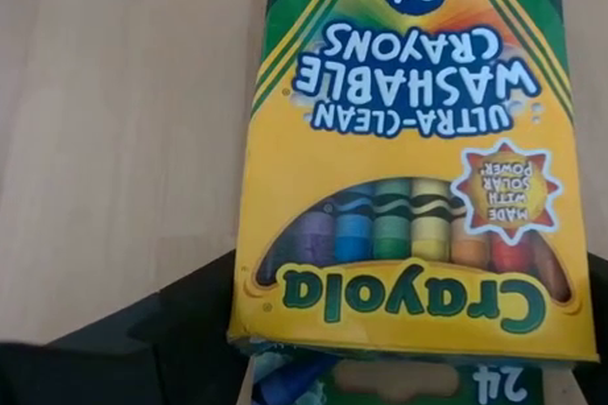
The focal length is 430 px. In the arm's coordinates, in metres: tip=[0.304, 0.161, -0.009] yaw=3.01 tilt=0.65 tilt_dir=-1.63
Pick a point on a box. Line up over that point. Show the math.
Box: pixel (410, 140)
Spot straight below the gripper: (399, 254)
Offset right in the image: about 0.002 m
Offset up in the image: about 0.021 m
Image right, in the arm's axes = (cos(yaw), sin(yaw)) = (cos(3.01), sin(3.01)) = (-0.991, 0.131)
Image up, in the arm's axes = (-sin(yaw), cos(yaw)) = (-0.131, -0.991)
Move = offset right * image right + offset up * image up = 0.002 * (-0.991, 0.131) + 0.021 * (-0.131, -0.991) = (-0.005, -0.021) m
Goal = tip + move = (0.304, 0.161) + (-0.005, -0.021) = (0.299, 0.140) m
Distance to move = sqrt((-0.005)^2 + (-0.021)^2) = 0.022 m
Lined up to begin with (within 0.02 m)? 0.022 >= 0.02, so no
